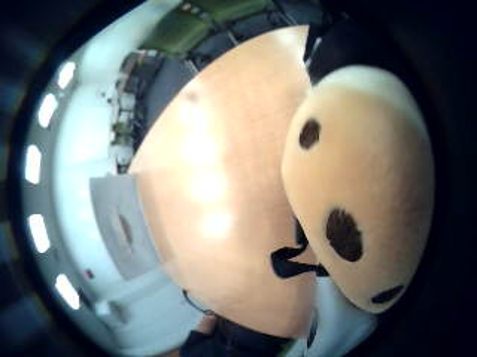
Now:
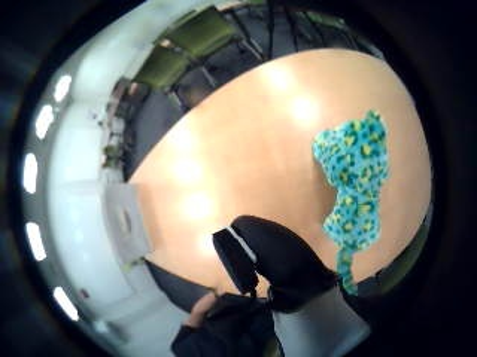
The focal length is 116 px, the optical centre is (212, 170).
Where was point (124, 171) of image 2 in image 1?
[134, 148]
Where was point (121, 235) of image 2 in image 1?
[126, 253]
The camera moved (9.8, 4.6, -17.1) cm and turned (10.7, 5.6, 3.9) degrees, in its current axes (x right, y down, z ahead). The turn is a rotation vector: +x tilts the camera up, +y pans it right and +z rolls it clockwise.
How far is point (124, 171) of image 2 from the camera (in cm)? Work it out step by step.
Match in image 1: (134, 148)
Lens distortion: too large to triangulate
Depth by eye ≈ 247.3 cm
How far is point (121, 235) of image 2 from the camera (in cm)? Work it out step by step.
Match in image 1: (126, 253)
Lens distortion: too large to triangulate
Depth by eye ≈ 33.7 cm
